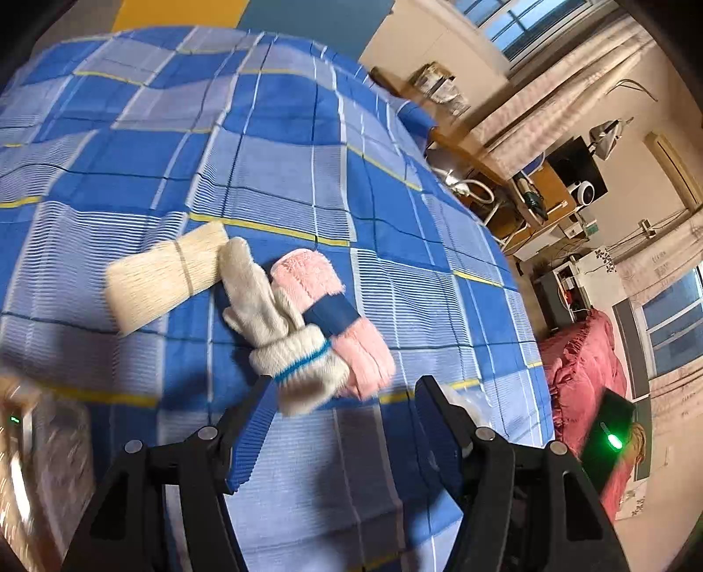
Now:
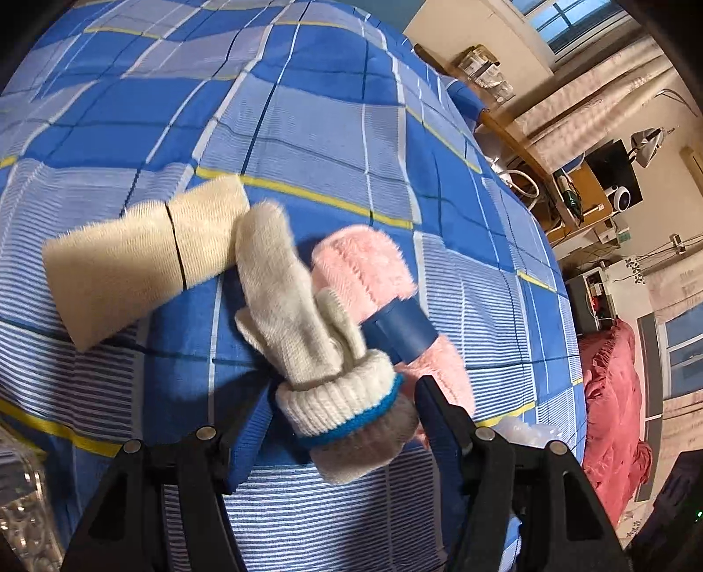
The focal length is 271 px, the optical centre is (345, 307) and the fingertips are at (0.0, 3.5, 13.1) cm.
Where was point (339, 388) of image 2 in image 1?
[286, 345]
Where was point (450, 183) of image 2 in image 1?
[386, 205]
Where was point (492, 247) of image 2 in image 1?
[427, 253]
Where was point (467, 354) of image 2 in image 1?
[400, 338]
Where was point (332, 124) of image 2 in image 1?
[288, 167]
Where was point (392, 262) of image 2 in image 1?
[323, 271]
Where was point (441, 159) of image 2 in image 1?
[378, 185]
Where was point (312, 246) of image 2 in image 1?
[271, 265]
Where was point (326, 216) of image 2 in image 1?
[281, 242]
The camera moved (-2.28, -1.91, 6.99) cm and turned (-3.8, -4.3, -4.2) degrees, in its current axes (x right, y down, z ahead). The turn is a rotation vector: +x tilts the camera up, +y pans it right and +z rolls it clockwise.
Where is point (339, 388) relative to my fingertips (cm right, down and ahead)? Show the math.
In image 1: (286, 345)
Lens distortion: small
Corrected for the turn = (286, 345) rotated by (3.8, 4.3, 4.2) degrees = (305, 323)
Parallax in y = 323 − 388 = -65 px
Pixels from centre = 323 − 307 = 16 px
Depth = (focal length × move down − pixels from centre × move ahead) / parallax = (271 × (-1.91) − 16 × 6.99) / (-65) = (-517.61 − 111.84) / (-65) = -629.45 / (-65) = 9.7 cm
Right of the camera = (x − centre x) × depth / focal length = (339 − 345) × 9.7 / 271 = -0.2 cm
Down from the camera = (y − centre y) × depth / focal length = (388 − 307) × 9.7 / 271 = 2.9 cm
From the fingertips = (right, down, depth) − fingertips = (-0.2, 2.9, 9.7) − (0.0, 3.5, 13.1) = (-0.2, -0.6, -3.4) cm
If I closed now, would that point be between the fingertips? maybe
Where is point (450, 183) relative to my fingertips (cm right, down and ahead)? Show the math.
In image 1: (386, 205)
Lens distortion: too large to triangulate
Depth by eye ≈ 25.1 cm
Right of the camera ≈ 11.2 cm
Down from the camera ≈ -13.2 cm
From the fingertips = (right, down, depth) − fingertips = (11.2, -13.2, 25.1) − (0.0, 3.5, 13.1) = (11.2, -16.7, 12.0) cm
If I closed now, would that point be between the fingertips? no
